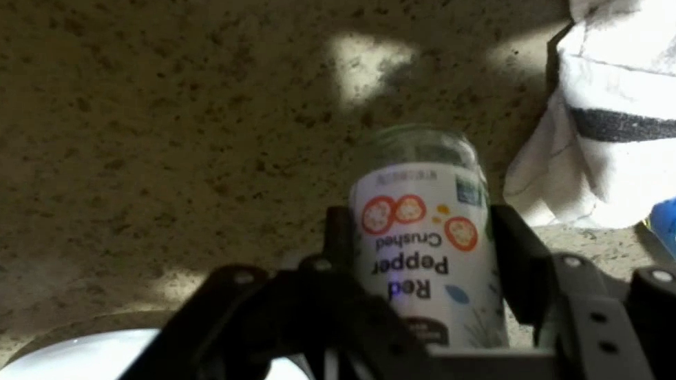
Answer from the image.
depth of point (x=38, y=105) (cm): 20.5
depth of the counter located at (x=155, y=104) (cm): 21.4
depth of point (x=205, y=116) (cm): 22.2
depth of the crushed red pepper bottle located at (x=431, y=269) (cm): 13.3
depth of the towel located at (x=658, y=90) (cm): 19.5
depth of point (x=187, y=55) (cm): 20.0
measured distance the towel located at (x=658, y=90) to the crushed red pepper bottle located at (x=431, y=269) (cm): 12.9
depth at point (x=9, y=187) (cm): 23.2
